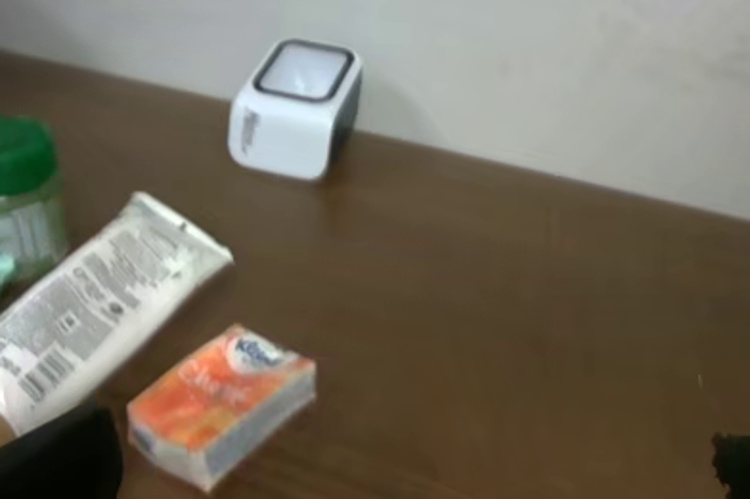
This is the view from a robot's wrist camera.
Q1. In a right-to-left scan of the image, is the orange tissue pack met after or before the midpoint?
A1. after

Q2. Going to the orange tissue pack and then back again, does the gripper move rightward first, in the camera's view?
A2. no

